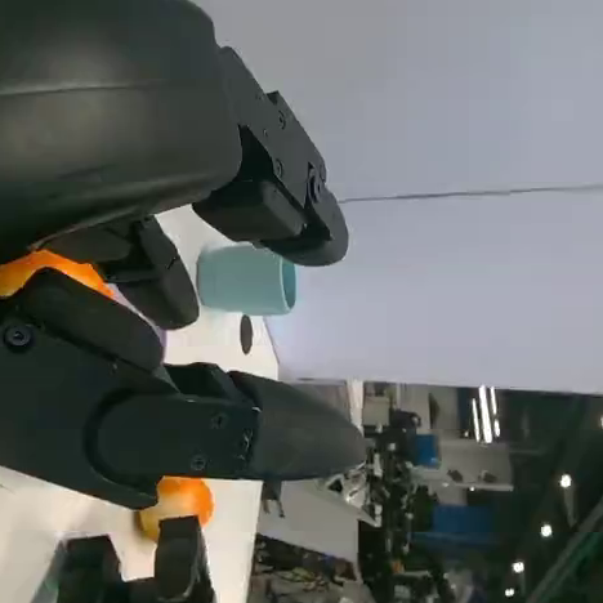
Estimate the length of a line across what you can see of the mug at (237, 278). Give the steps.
True size ≈ 11.4 cm
Opposite edges: (198, 276), (297, 283)
Apparent size = √((297 − 198)² + (283 − 276)²) = 99 px
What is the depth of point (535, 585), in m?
4.031
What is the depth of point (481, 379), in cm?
76.9
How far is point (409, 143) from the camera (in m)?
0.528
